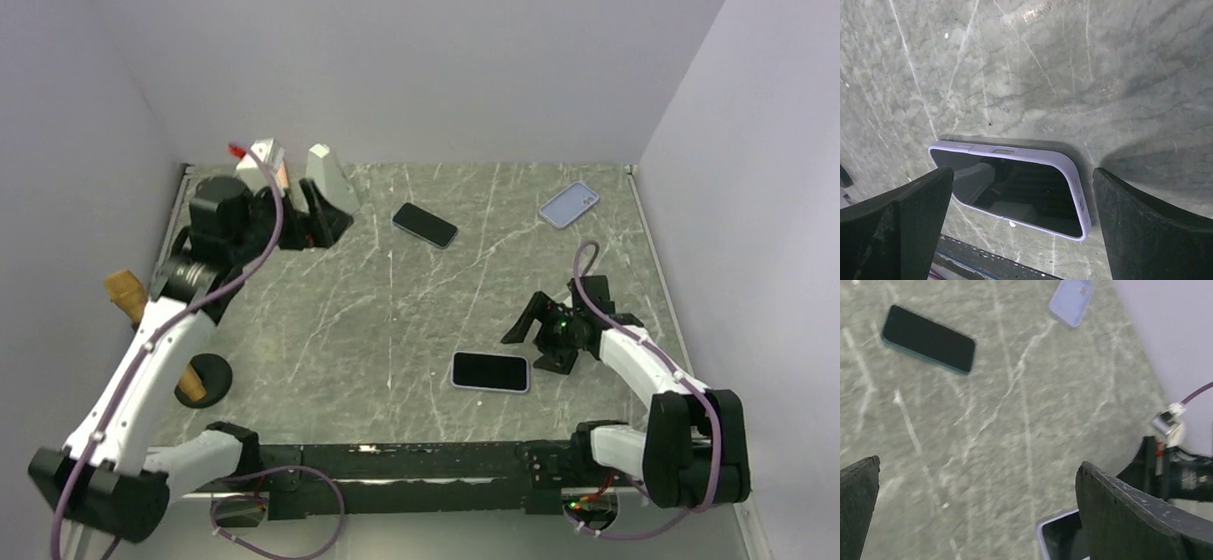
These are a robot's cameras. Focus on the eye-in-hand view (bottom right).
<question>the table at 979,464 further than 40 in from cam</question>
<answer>no</answer>
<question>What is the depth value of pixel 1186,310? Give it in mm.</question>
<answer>771 mm, roughly.</answer>
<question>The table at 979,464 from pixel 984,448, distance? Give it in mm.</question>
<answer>About 26 mm, straight-line.</answer>
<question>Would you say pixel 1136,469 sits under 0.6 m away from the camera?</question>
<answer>yes</answer>
